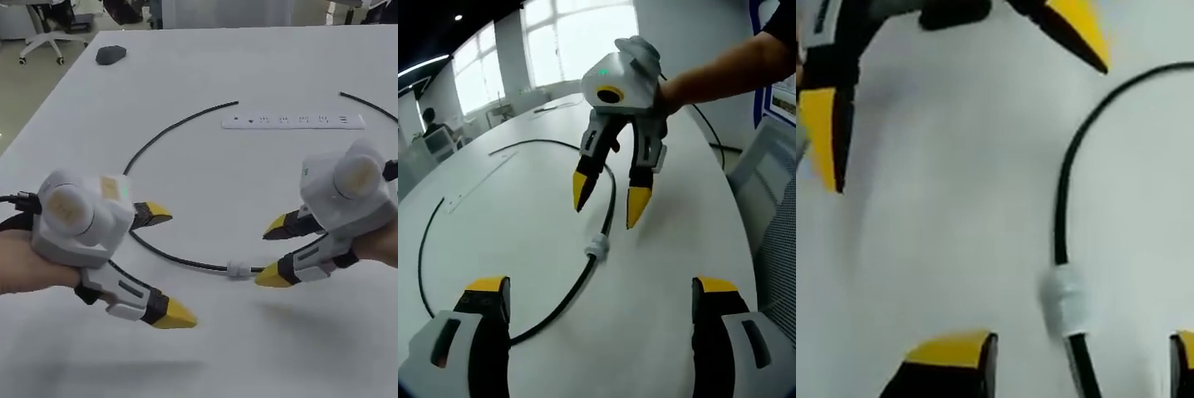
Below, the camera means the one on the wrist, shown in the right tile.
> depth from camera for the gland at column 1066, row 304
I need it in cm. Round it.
16 cm, roughly.
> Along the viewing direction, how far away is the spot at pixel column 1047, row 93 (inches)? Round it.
That's 11 in.
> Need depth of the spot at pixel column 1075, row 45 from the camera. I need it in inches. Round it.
Roughly 6 in.
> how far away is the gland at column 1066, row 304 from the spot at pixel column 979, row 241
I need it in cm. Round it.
Estimated: 6 cm.
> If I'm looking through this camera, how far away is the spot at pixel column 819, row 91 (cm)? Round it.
About 15 cm.
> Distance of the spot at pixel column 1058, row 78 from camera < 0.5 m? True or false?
True.
